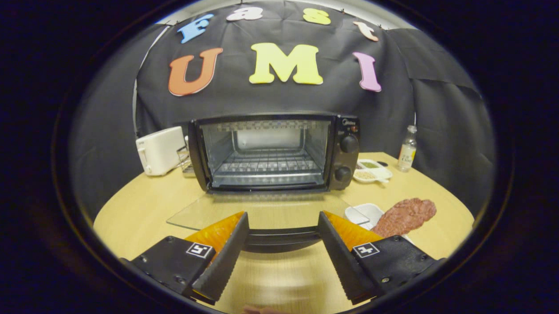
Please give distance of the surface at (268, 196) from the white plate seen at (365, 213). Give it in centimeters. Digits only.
21
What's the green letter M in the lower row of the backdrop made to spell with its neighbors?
The M is yellow; the row spells UMI.
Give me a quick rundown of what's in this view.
A fisheye view shows a light wood table with a black countertop oven in the middle and a white appliance to its left. To the right are some white dishes, a clear bottle and a reddish-brown lumpy item. Colorful letters hang on a dark cloth backdrop, and two gripper fingers reach in from the bottom.
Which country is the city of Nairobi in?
Nairobi is in Kenya.
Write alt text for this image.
Fisheye view of a two-fingered gripper facing a black toaster oven on a wooden table.
